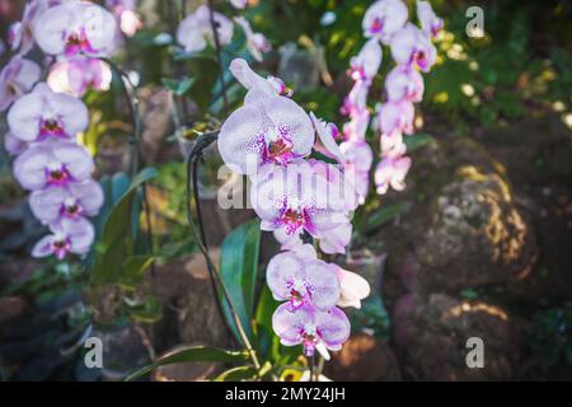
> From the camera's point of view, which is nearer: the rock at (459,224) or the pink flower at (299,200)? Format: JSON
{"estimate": "pink flower"}
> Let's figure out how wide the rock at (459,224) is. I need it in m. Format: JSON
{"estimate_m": 0.232}
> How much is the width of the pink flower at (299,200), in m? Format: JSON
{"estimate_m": 0.088}
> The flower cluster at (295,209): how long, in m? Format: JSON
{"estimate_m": 0.283}
